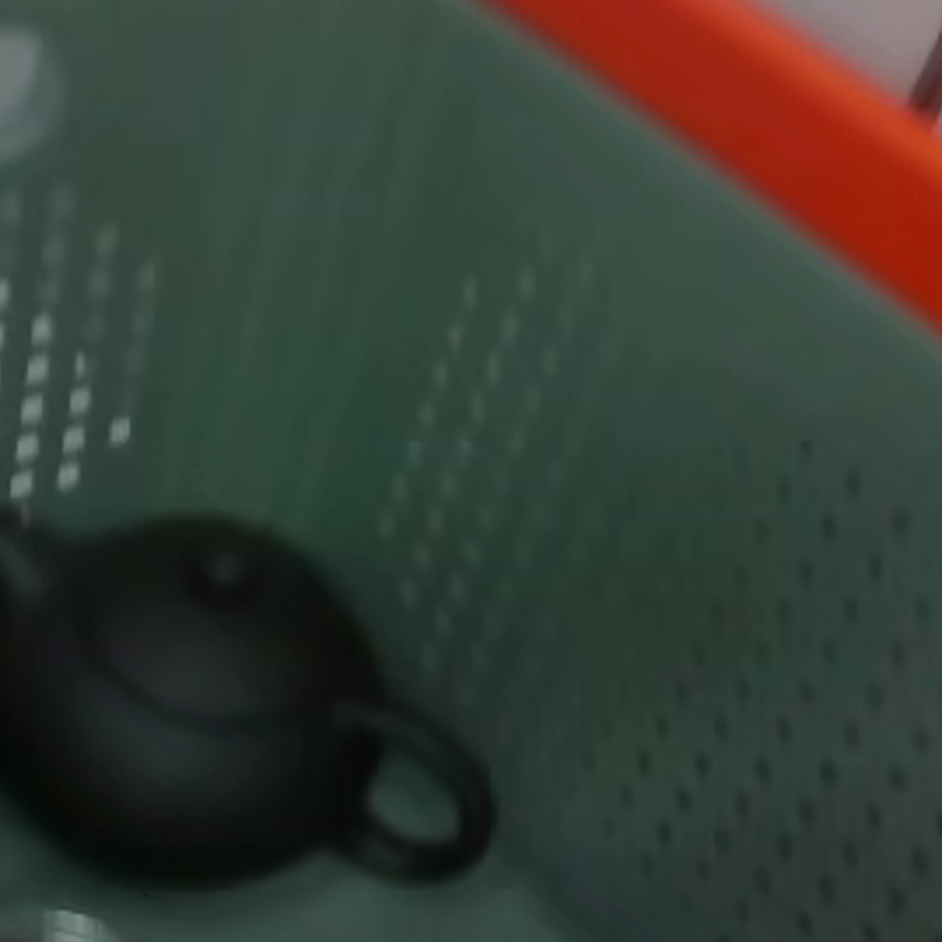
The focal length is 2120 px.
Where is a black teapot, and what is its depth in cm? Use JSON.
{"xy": [190, 719], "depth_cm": 40.5}
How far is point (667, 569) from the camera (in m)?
0.389
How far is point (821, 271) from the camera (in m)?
0.344
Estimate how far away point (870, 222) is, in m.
0.340
